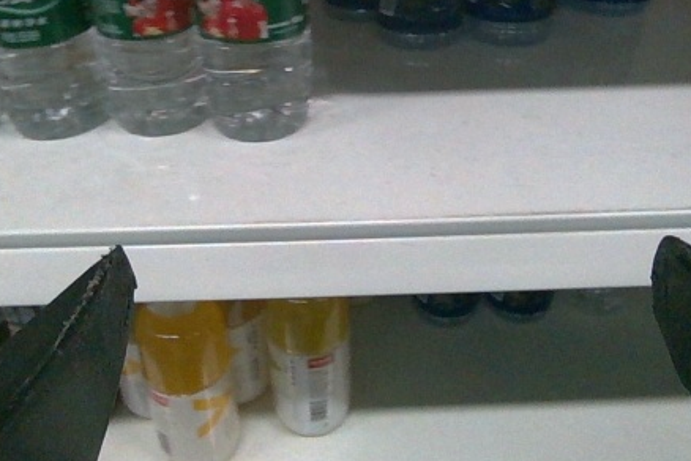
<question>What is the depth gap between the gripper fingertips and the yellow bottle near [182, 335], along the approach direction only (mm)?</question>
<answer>Something like 233 millimeters.</answer>
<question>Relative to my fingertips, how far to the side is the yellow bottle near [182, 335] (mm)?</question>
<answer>Probably 109 millimeters to the left.</answer>
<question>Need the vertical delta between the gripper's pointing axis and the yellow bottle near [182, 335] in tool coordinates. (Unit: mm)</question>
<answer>You need 270 millimeters down.</answer>
